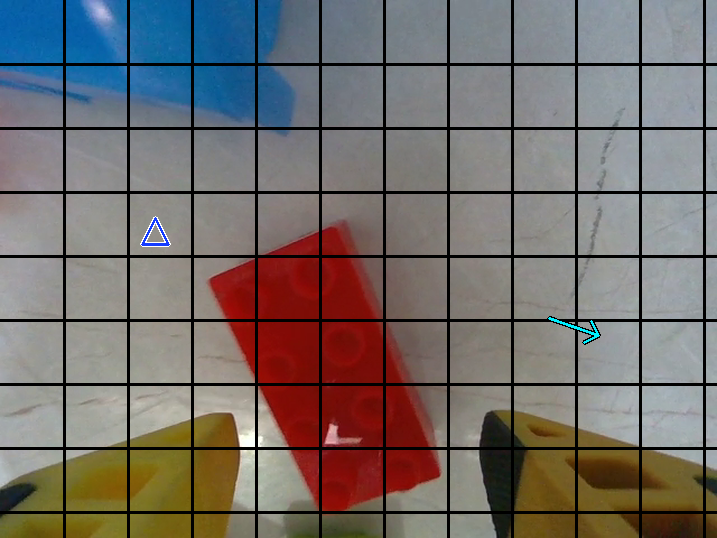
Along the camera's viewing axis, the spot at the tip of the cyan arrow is 11.1 cm out.
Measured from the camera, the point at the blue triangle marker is 11.6 cm away.
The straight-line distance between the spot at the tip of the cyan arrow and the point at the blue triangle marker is 11.8 cm.
